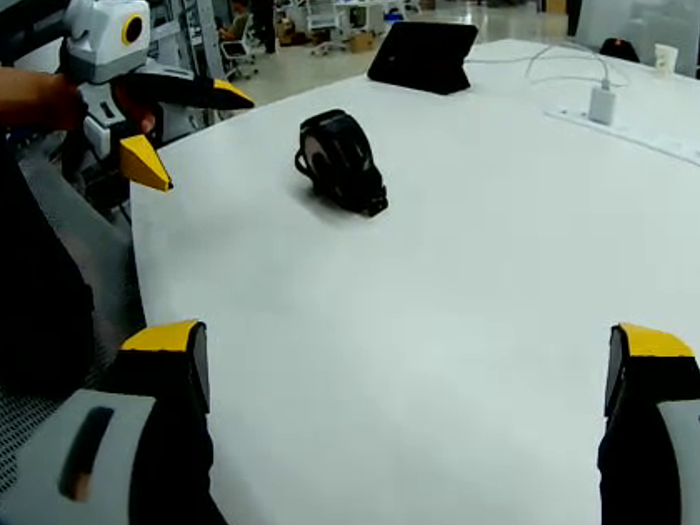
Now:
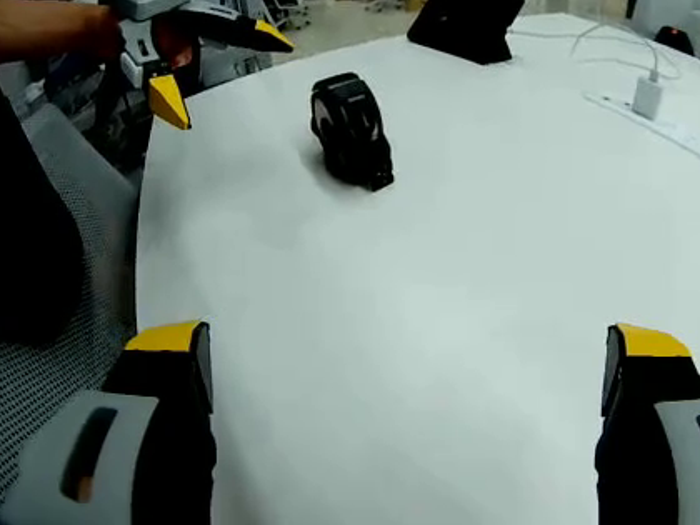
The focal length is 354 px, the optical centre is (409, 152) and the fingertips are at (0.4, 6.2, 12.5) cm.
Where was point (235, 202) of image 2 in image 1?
[236, 243]
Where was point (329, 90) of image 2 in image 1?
[320, 127]
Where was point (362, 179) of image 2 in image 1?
[359, 206]
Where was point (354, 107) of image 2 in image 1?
[346, 140]
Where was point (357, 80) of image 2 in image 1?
[345, 115]
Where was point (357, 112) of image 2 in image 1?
[350, 144]
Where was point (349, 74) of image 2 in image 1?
[335, 110]
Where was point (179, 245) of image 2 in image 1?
[181, 291]
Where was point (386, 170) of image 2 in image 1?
[381, 196]
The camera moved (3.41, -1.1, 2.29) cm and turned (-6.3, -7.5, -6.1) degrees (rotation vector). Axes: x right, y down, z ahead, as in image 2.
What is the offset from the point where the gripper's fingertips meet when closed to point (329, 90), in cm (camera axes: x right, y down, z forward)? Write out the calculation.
Match in image 1: (320, 127)
Lens distortion: small
Without the rotation = (320, 127) rotated by (6.3, 7.5, 6.1) degrees = (372, 82)
Parallax in x = 372 - 329 = 43 px
Pixels from centre = 372 - 409 = -37 px
Depth = (focal length × move right - pixels from centre × move ahead) / parallax = (354 × 3.41 - (-37) × 2.29) / 43 = (1207.14 - (-84.73)) / 43 = 1291.87 / 43 = 30.0 cm
Right of the camera ≈ -7.0 cm
Down from the camera ≈ -5.4 cm
From the fingertips = (right, down, depth) - fingertips = (-7.0, -5.4, 30.0) - (0.4, 6.2, 12.5) = (-7.4, -11.6, 17.5) cm
Between the fingers? no
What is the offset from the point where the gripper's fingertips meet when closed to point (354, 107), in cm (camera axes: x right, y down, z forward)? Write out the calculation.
Match in image 1: (346, 140)
Lens distortion: small
Without the rotation = (346, 140) rotated by (6.3, 7.5, 6.1) degrees = (396, 97)
Parallax in x = 396 - 354 = 42 px
Pixels from centre = 396 - 409 = -13 px
Depth = (focal length × move right - pixels from centre × move ahead) / parallax = (354 × 3.41 - (-13) × 2.29) / 42 = (1207.14 - (-29.77)) / 42 = 1236.91 / 42 = 29.5 cm
Right of the camera = (x - centre x) × depth / focal length = (354 - 409) × 29.5 / 354 = -4.6 cm
Down from the camera = (y - centre y) × depth / focal length = (107 - 152) × 29.5 / 354 = -3.8 cm
From the fingertips = (right, down, depth) - fingertips = (-4.6, -3.8, 29.5) - (0.4, 6.2, 12.5) = (-5.0, -10.0, 17.0) cm
Between the fingers? no
